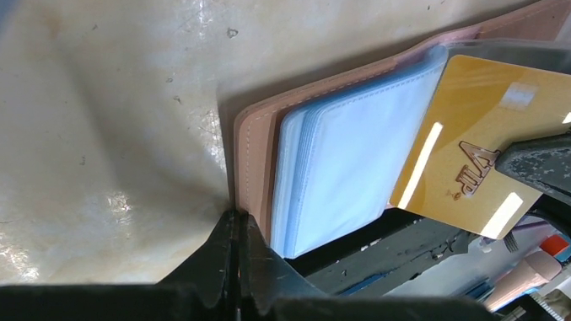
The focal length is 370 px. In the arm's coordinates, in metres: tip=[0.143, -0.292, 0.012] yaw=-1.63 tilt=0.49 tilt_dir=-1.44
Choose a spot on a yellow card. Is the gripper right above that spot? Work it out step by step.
Yellow card: at (503, 103)
Going straight down, the gripper lands at: (234, 218)
Error right in the picture ~ 0.100 m
Error up in the picture ~ 0.042 m
Picture right, in the arm's axes = (cos(yaw), sin(yaw)) = (cos(-1.63), sin(-1.63)) = (-0.059, -0.998)
Picture up, in the arm's axes = (-sin(yaw), cos(yaw)) = (0.998, -0.059)
Move = error right * picture right + error up * picture up = 0.100 * (-0.059, -0.998) + 0.042 * (0.998, -0.059) = (0.036, -0.102) m
Goal = tip + move = (0.143, -0.292) + (0.036, -0.102) = (0.179, -0.394) m
Length of the move = sqrt(0.036**2 + (-0.102)**2) = 0.108 m
Lined up (within 0.02 m)? 0.108 >= 0.02, so no
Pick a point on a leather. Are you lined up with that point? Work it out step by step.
Leather: at (535, 22)
Going straight down, the gripper lands at: (234, 218)
Error right in the picture ~ 0.136 m
Error up in the picture ~ 0.059 m
Picture right, in the arm's axes = (cos(yaw), sin(yaw)) = (cos(-1.63), sin(-1.63)) = (-0.059, -0.998)
Picture up, in the arm's axes = (-sin(yaw), cos(yaw)) = (0.998, -0.059)
Move = error right * picture right + error up * picture up = 0.136 * (-0.059, -0.998) + 0.059 * (0.998, -0.059) = (0.051, -0.139) m
Goal = tip + move = (0.143, -0.292) + (0.051, -0.139) = (0.194, -0.431) m
Length of the move = sqrt(0.051**2 + (-0.139)**2) = 0.148 m
Lined up (within 0.02 m)? 0.148 >= 0.02, so no
